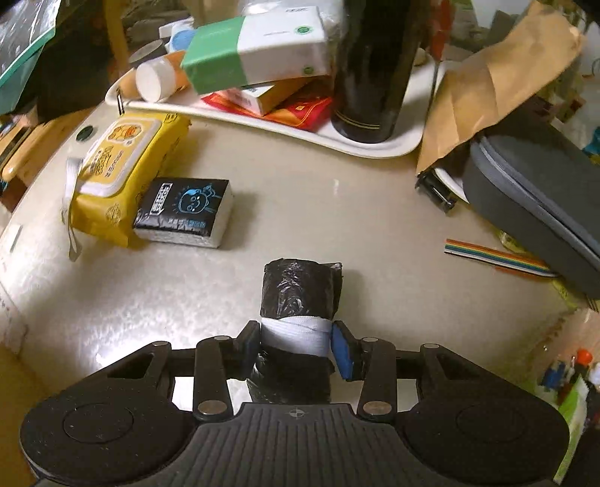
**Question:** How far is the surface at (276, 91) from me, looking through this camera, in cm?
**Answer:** 23.6

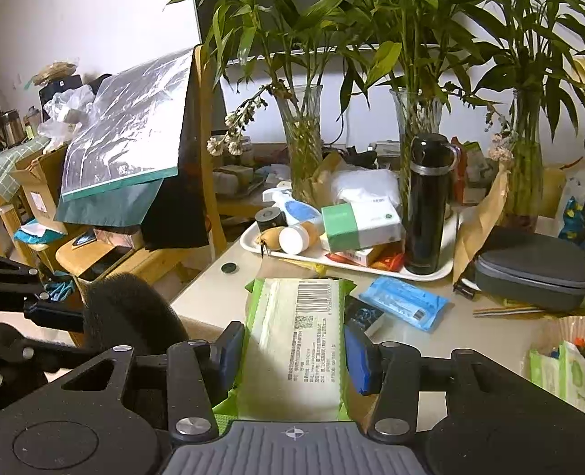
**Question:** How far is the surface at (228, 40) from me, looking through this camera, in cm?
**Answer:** 58.1

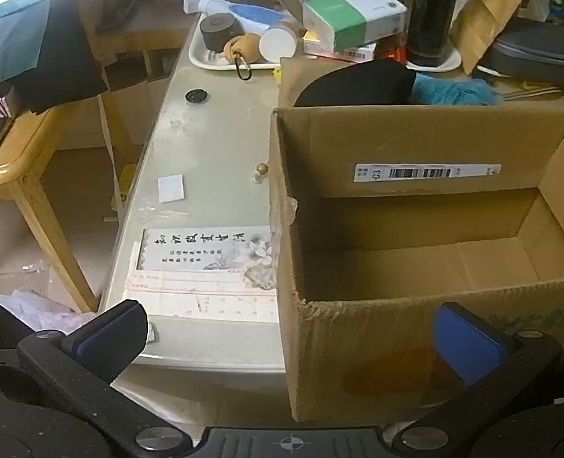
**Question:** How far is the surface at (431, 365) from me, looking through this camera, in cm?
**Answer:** 24.4

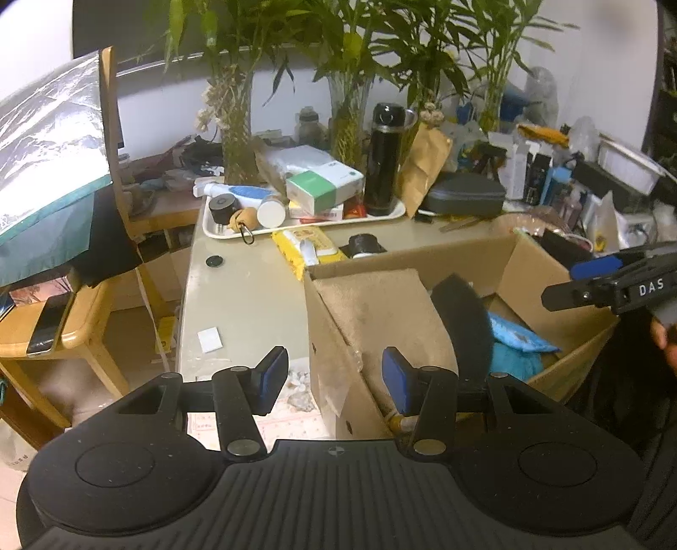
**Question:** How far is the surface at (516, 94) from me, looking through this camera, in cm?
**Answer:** 100.8

